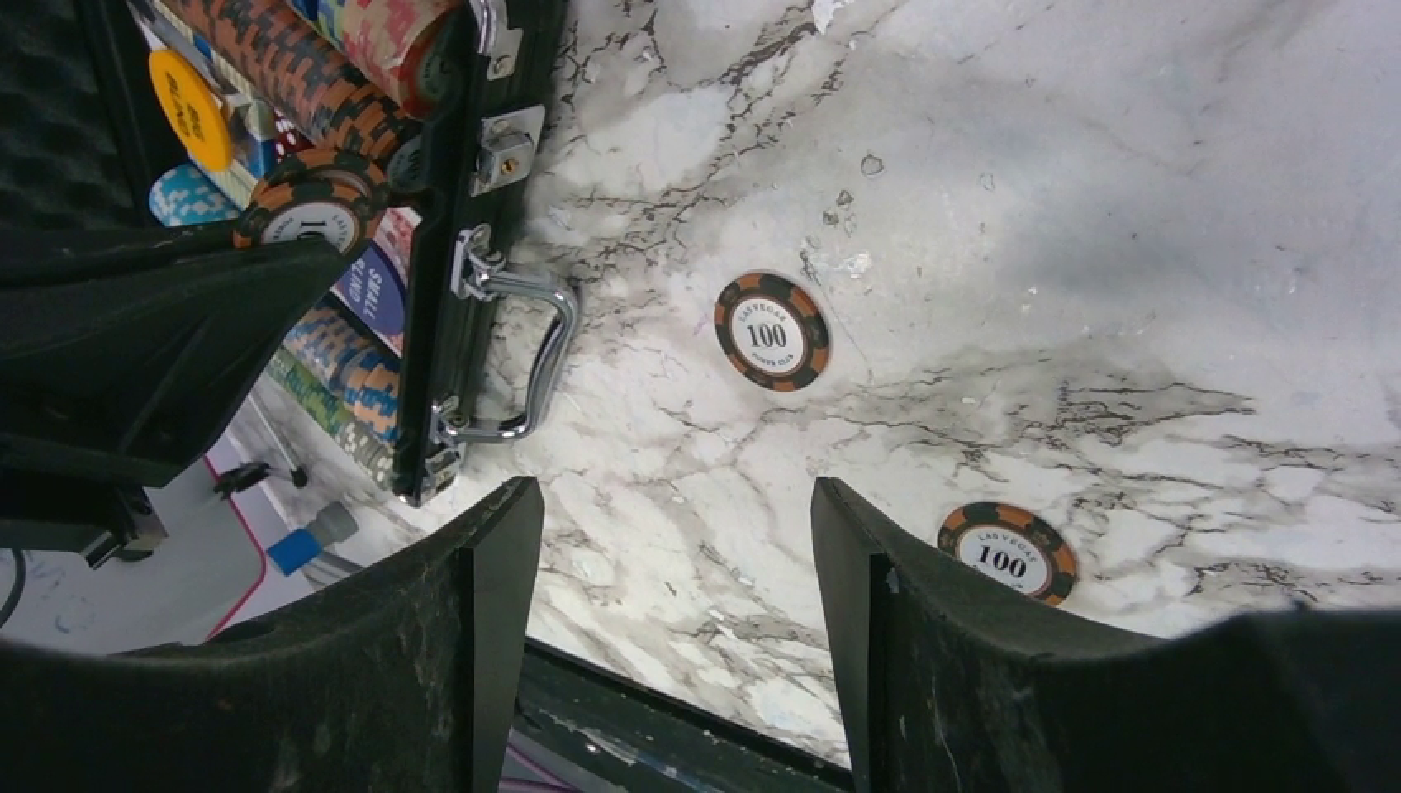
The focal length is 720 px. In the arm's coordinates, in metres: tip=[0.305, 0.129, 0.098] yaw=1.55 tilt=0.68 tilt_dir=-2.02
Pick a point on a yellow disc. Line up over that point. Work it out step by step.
Yellow disc: pixel (182, 91)
Going straight down, the gripper lands at: (863, 327)
Gap right in the picture ≈ -0.284 m
Gap up in the picture ≈ 0.042 m
Picture right, in the arm's axes = (cos(yaw), sin(yaw)) = (cos(1.55), sin(1.55)) = (0.021, 1.000)
Picture up, in the arm's axes = (-sin(yaw), cos(yaw)) = (-1.000, 0.021)
Move = gap right · picture right + gap up · picture up = -0.284 · (0.021, 1.000) + 0.042 · (-1.000, 0.021) = (-0.048, -0.283) m
Goal = tip + move = (0.305, 0.129) + (-0.048, -0.283) = (0.257, -0.154) m
Length of the move = √((-0.048)² + (-0.283)²) = 0.287 m
Already lined up (within 0.02 m)? 0.287 ≥ 0.02, so no
